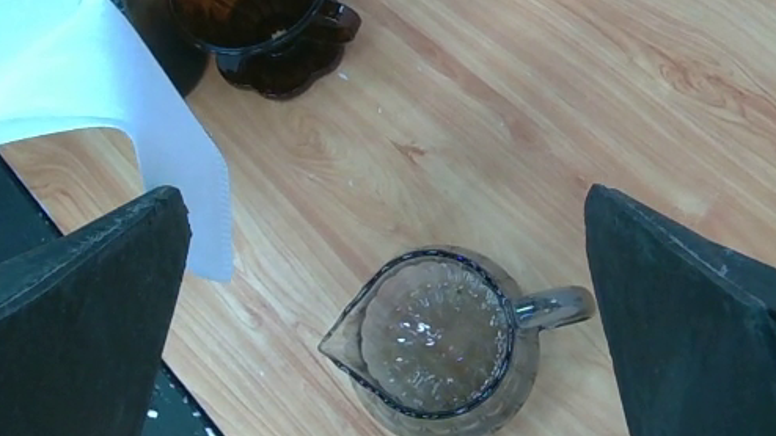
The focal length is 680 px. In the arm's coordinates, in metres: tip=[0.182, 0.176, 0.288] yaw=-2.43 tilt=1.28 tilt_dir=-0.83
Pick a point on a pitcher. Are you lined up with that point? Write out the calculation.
Pitcher: pixel (434, 336)
Where the gripper would land, going straight down: (419, 312)
Offset right in the picture: about 0.006 m
Offset up in the picture: about -0.011 m
Picture right, in the arm's axes = (cos(yaw), sin(yaw)) = (cos(-2.43), sin(-2.43)) = (-0.757, -0.653)
Picture up, in the arm's axes = (-sin(yaw), cos(yaw)) = (0.653, -0.757)
Move = offset right * picture right + offset up * picture up = 0.006 * (-0.757, -0.653) + (-0.011) * (0.653, -0.757) = (-0.012, 0.004) m
New position = tip + move = (0.182, 0.176) + (-0.012, 0.004) = (0.170, 0.180) m
Distance to move = sqrt((-0.012)^2 + 0.004^2) = 0.013 m
Lined up (within 0.02 m)? 0.013 < 0.02, so yes
